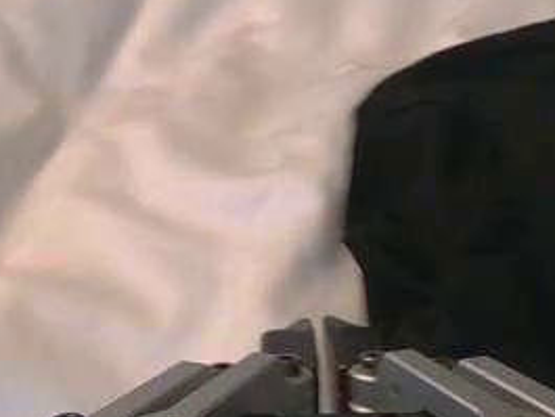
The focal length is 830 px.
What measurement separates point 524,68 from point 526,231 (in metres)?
0.11

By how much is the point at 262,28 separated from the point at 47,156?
0.513 ft

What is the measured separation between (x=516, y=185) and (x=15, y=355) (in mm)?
177

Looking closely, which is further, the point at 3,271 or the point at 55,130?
the point at 55,130

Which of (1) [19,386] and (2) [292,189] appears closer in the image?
(1) [19,386]

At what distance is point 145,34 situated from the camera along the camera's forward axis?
51.1 centimetres

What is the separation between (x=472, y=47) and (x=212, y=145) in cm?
12.6

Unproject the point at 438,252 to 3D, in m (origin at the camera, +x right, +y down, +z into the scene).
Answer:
(0.052, 0.014, 0.270)

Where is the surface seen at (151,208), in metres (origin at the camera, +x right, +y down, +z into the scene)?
(-0.050, 0.000, 0.329)

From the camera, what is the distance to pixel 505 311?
24.2 centimetres

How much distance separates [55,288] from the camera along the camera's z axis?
29.3cm

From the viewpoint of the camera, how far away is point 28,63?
1.491 ft

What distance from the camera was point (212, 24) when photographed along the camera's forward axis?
1.674 feet

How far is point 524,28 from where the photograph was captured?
1.262 feet

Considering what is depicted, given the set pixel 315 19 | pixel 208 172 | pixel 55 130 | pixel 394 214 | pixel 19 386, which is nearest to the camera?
pixel 19 386

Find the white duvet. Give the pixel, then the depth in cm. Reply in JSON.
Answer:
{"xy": [80, 101], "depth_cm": 45.1}

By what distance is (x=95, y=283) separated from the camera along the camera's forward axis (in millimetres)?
295

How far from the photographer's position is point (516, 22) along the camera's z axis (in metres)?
0.42
